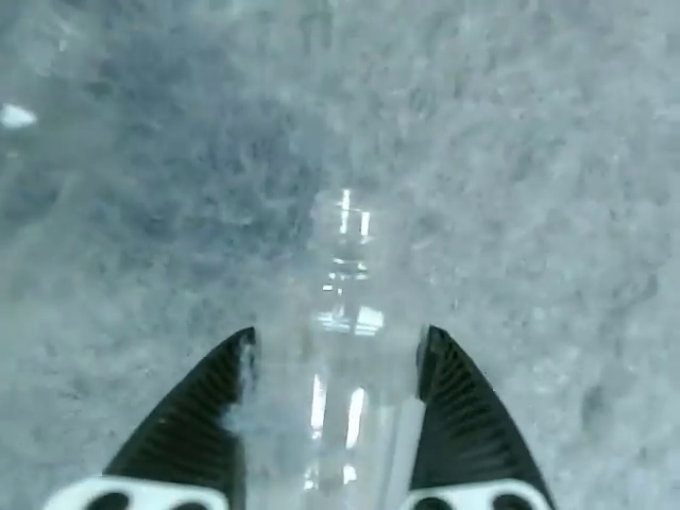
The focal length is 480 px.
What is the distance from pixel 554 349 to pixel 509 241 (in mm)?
41

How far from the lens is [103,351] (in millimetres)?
144

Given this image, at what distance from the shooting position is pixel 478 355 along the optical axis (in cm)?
15.8

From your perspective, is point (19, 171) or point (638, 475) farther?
point (638, 475)

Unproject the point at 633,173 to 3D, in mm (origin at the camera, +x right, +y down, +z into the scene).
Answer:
(87, -25, 149)

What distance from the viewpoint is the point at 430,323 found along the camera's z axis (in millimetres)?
153

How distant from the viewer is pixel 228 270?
0.465 ft

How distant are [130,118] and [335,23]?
0.061 meters

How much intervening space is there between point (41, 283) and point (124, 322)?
0.98 inches

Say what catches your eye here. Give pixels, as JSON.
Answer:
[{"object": "clear bottle", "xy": [342, 265]}]

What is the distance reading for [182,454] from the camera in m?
0.082

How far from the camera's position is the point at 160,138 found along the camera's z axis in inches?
5.18

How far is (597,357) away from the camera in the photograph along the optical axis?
0.162m

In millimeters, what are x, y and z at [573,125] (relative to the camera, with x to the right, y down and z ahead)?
(66, -39, 144)

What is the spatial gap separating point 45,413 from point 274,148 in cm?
10.7

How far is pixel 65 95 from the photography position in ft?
0.416

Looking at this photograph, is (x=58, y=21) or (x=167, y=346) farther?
(x=167, y=346)
